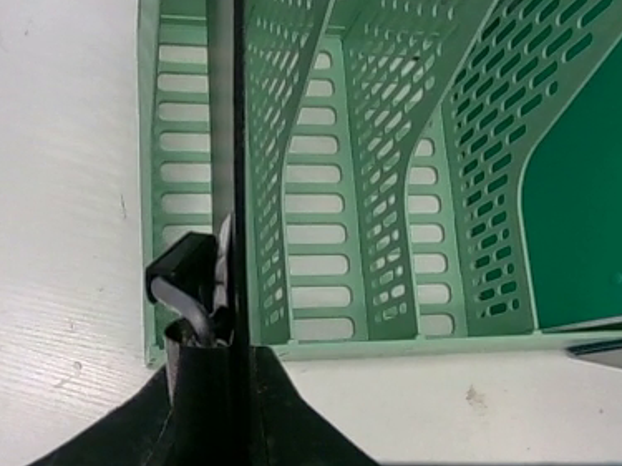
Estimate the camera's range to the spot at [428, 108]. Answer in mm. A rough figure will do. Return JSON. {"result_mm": 391}
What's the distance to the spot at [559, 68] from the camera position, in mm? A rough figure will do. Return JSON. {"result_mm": 405}
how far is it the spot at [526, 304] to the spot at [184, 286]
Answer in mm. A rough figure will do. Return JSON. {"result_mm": 358}
